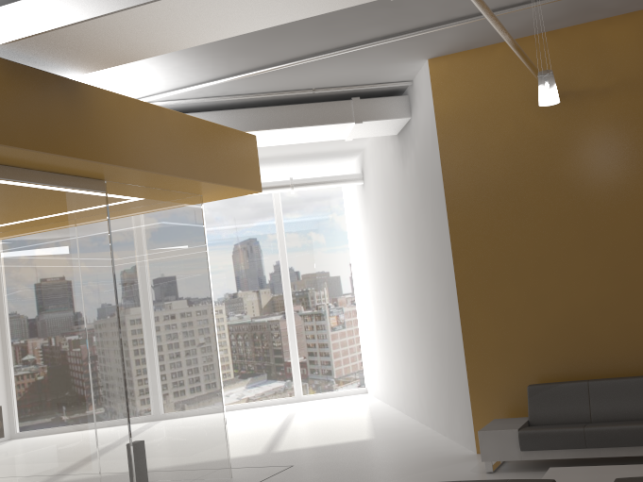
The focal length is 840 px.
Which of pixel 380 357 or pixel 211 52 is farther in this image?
pixel 380 357

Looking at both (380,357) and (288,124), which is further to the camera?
(380,357)

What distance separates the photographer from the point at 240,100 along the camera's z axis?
34.4 feet

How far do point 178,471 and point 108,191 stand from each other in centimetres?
296

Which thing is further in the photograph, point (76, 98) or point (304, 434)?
point (304, 434)

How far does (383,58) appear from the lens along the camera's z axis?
30.7ft

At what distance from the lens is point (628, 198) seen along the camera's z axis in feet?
28.4

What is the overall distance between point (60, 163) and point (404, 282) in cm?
620

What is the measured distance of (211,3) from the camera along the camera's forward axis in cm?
599

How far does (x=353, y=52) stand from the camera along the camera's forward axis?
9.05m

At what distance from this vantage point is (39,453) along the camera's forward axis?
695cm

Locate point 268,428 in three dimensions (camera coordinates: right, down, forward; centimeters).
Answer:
(-85, 304, 1349)

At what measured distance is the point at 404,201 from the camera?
38.3 ft

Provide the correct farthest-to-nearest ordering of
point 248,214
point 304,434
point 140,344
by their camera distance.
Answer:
point 248,214 > point 304,434 > point 140,344

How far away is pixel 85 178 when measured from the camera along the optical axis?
7.98 meters

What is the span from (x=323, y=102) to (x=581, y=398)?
481 cm

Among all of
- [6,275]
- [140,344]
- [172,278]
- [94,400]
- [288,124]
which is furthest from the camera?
[288,124]

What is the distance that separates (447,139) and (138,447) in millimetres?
4696

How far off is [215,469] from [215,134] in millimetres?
3714

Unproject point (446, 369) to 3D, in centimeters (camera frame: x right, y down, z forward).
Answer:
(154, 158, 1025)

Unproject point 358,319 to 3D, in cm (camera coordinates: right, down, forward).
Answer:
(77, 163, 1736)

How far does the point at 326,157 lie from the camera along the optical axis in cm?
1502

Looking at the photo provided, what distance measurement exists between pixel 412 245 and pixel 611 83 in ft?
12.1
